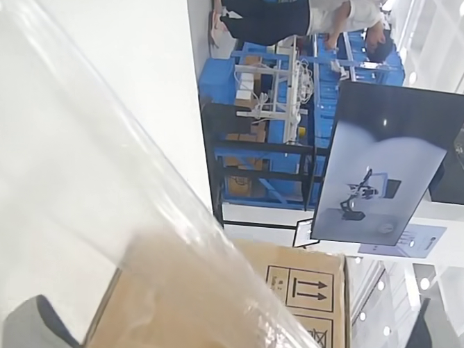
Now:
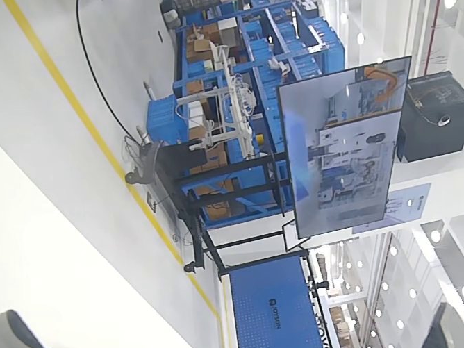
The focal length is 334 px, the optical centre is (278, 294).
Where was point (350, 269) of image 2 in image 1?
hidden
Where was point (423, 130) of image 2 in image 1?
[456, 175]
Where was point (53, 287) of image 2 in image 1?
[176, 126]
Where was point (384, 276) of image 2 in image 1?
[365, 307]
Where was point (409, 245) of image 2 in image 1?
[397, 284]
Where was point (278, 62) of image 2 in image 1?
[339, 66]
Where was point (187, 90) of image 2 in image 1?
[245, 61]
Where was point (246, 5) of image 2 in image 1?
hidden
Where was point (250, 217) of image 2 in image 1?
[268, 203]
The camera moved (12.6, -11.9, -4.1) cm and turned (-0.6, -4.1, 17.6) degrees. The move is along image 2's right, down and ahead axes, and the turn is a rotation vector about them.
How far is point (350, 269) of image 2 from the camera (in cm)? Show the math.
Same point in image 1: hidden, so can't triangulate
Estimated depth ≈ 565.9 cm
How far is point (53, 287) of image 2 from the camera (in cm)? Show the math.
Same point in image 1: (176, 126)
Lens distortion: too large to triangulate
Estimated depth ≈ 35.2 cm
